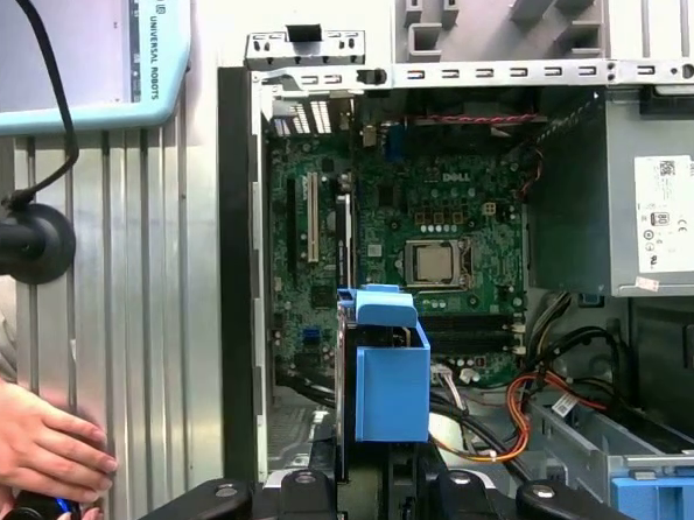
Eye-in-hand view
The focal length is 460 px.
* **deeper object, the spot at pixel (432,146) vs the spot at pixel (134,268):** the spot at pixel (134,268)
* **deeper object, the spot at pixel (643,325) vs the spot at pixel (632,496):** the spot at pixel (643,325)
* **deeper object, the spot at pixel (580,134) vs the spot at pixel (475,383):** the spot at pixel (475,383)
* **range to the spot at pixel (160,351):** 467 millimeters
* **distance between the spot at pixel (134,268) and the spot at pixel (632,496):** 460 millimeters
